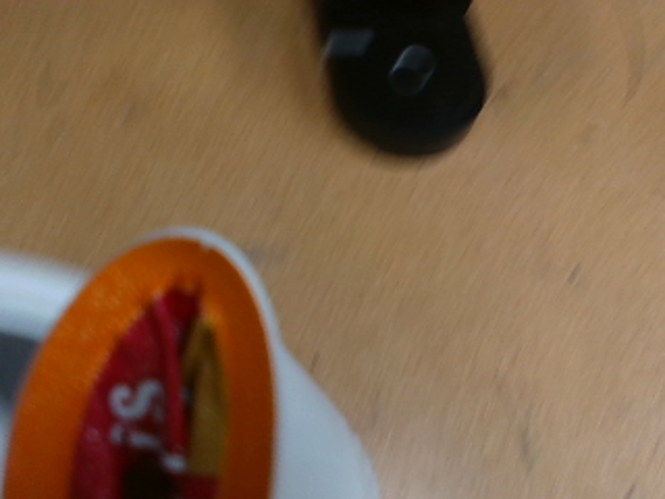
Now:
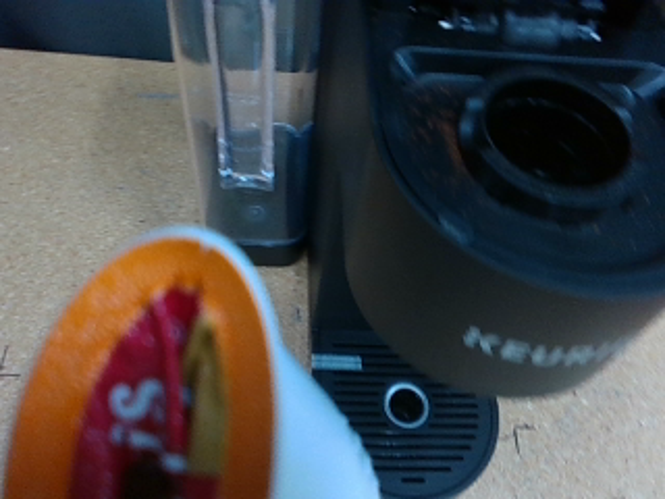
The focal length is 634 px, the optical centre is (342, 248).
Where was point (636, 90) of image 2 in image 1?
out of view
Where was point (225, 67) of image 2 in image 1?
out of view
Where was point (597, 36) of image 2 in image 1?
out of view
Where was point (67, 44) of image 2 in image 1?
out of view
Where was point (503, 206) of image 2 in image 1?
out of view
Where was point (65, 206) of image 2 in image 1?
out of view
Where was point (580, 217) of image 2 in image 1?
out of view
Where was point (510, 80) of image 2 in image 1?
out of view
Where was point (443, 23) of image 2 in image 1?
out of view
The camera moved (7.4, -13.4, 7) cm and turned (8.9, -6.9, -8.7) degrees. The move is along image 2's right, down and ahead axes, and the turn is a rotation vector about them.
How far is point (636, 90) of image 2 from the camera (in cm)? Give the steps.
In image 1: out of view, so can't triangulate
Depth ≈ 23.0 cm
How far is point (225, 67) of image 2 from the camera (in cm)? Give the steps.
In image 1: out of view, so can't triangulate
Depth ≈ 26.9 cm
